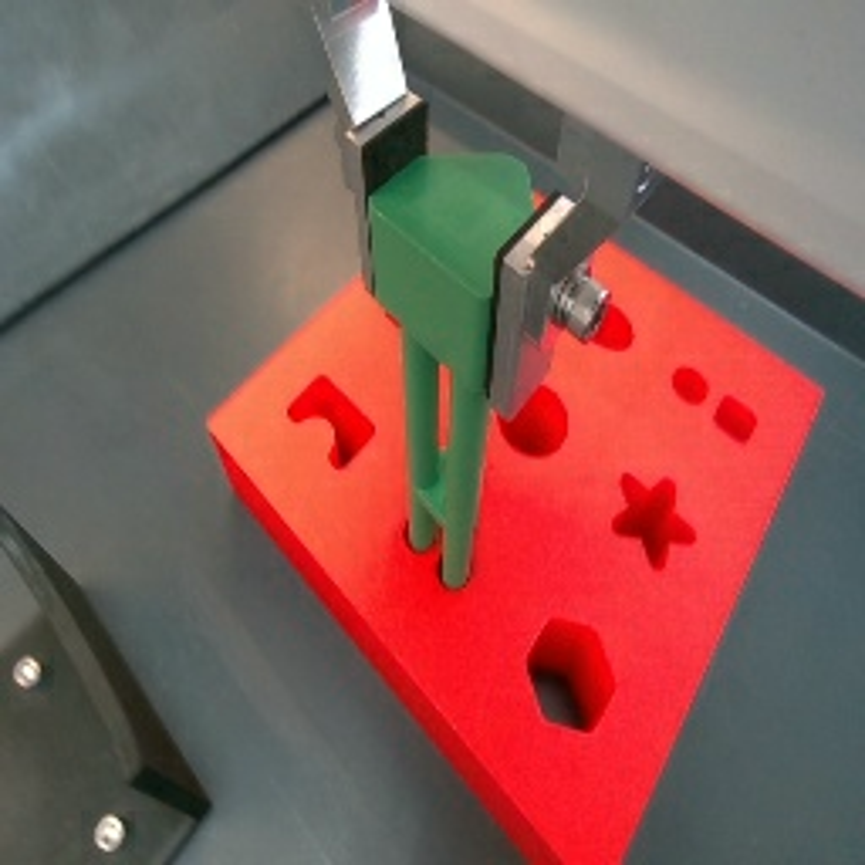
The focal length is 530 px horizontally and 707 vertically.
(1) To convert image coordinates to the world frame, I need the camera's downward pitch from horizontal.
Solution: approximately 55 deg
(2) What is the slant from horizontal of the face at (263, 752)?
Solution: approximately 0 deg
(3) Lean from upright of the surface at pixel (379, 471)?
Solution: approximately 89 deg
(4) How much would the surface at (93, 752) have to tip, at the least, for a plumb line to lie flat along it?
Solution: approximately 88 deg
